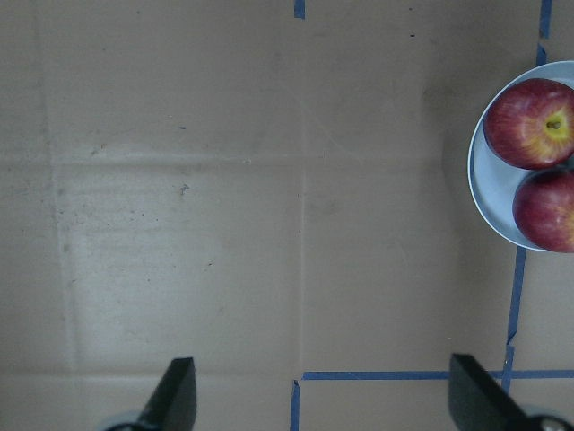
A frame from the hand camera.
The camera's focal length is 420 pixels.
Is the apple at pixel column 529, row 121 inside a full-height crop that spans from the image's left edge to the gripper?

no

If this photo were printed on thin paper and viewed from the back against a light, which side would the apple be on, right or left?

left

